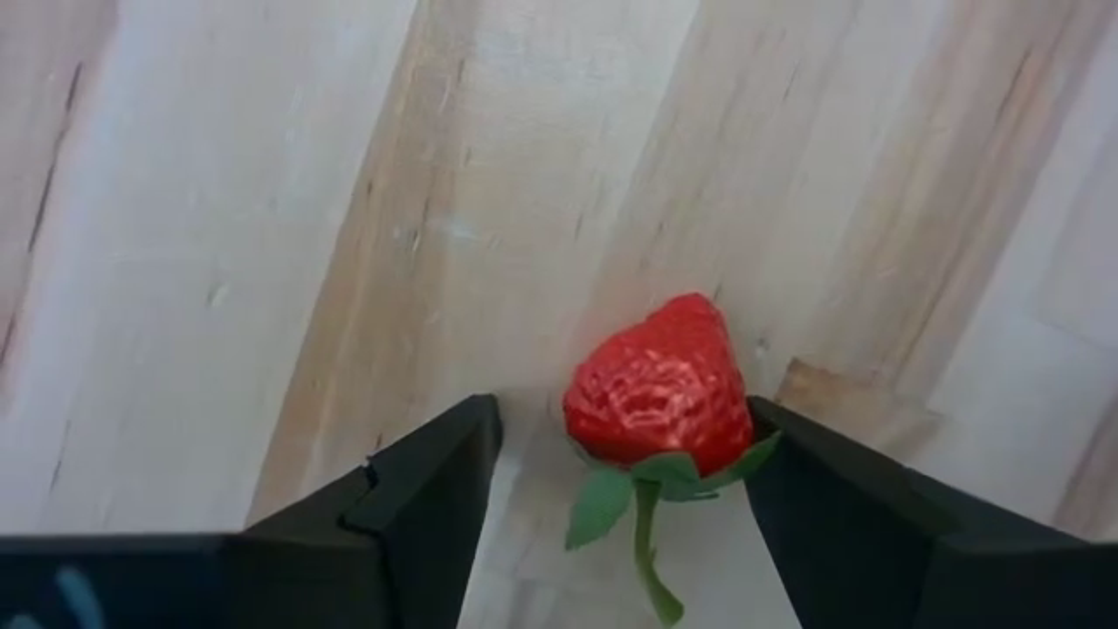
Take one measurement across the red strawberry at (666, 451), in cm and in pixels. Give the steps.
Physical span: about 3.1 cm
Endpoints: (565, 396), (727, 485)
Span in pixels = sqrt((727 - 565)^2 + (485 - 396)^2) = 185 px
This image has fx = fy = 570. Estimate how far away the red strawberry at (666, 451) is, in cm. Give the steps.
Depth = focal length * physical span / span in pixels = 570 * 3.1 / 185 = 9.6 cm
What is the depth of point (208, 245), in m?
0.10
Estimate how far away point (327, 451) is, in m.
0.11
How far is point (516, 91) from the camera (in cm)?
10.5
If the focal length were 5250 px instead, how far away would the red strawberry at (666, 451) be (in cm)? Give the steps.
Depth = focal length * physical span / span in pixels = 5250 * 3.1 / 185 = 88.0 cm
